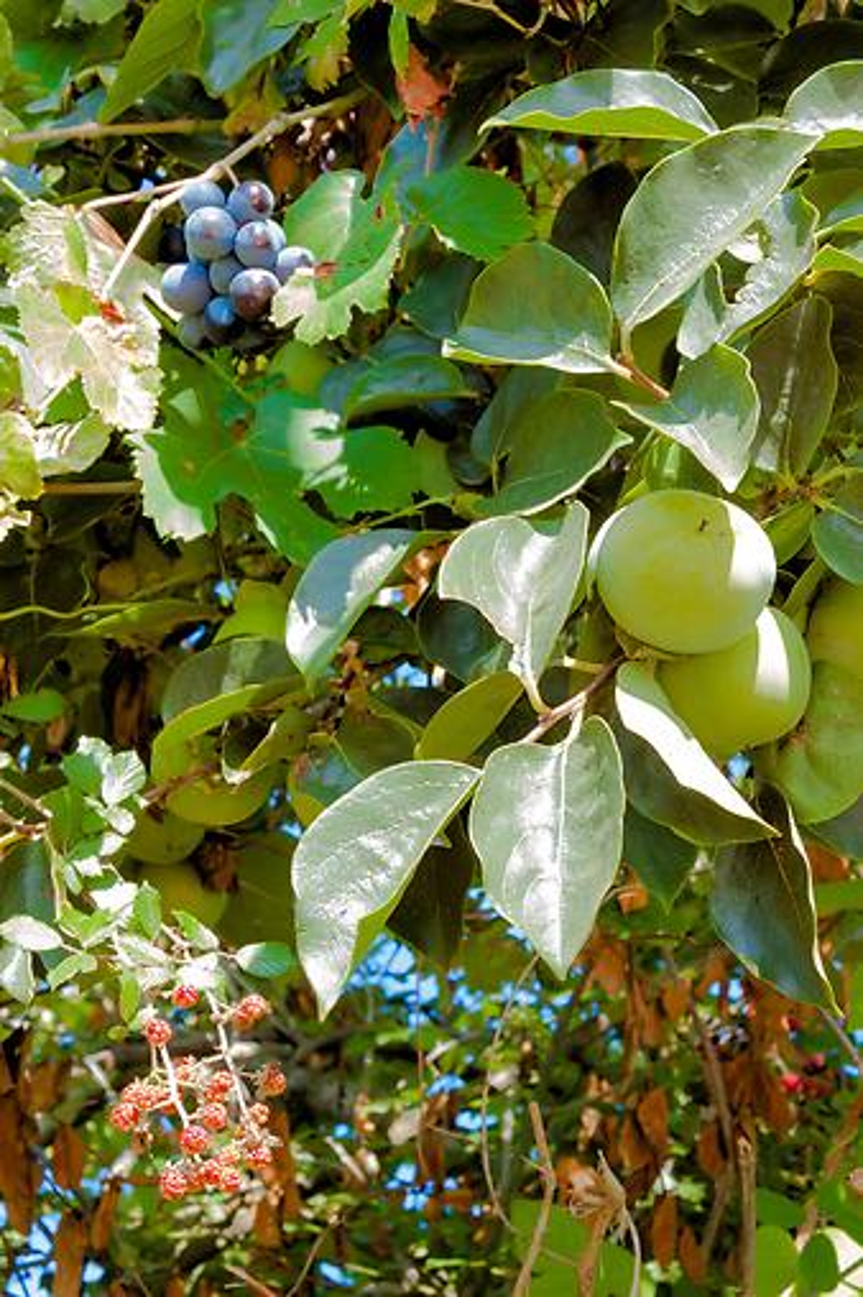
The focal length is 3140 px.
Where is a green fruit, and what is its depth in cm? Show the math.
Position in the image: (685, 570)
Edge pixels: (596, 552), (772, 588)
Apparent span = √((772 - 596)² + (588 - 552)²) = 180 px
Actual span ≈ 6.4 cm
Depth = focal length × actual span / apparent span = 3140 × 6.4 / 180 = 111.6 cm
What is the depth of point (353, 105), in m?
1.574
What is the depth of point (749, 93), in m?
1.472
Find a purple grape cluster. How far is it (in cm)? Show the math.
Position in the image: (228, 261)
Edge pixels: (200, 345), (251, 182)
Apparent span = √((251 - 200)² + (345 - 182)²) = 171 px
Actual span ≈ 7.8 cm
Depth = focal length × actual span / apparent span = 3140 × 7.8 / 171 = 143.2 cm
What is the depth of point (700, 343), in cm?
116.0
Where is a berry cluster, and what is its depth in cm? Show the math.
Position in the image: (202, 1104)
Edge pixels: (197, 991), (200, 1191)
Apparent span = √((200 - 197)² + (1191 - 991)²) = 200 px
Actual span ≈ 7.8 cm
Depth = focal length × actual span / apparent span = 3140 × 7.8 / 200 = 122.5 cm
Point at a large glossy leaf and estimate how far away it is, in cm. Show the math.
Position in the image: (552, 836)
Edge pixels: (557, 976), (570, 734)
Apparent span = √((570 - 557)² + (976 - 734)²) = 242 px
Actual span ≈ 8.4 cm
Depth = focal length × actual span / apparent span = 3140 × 8.4 / 242 = 109.0 cm
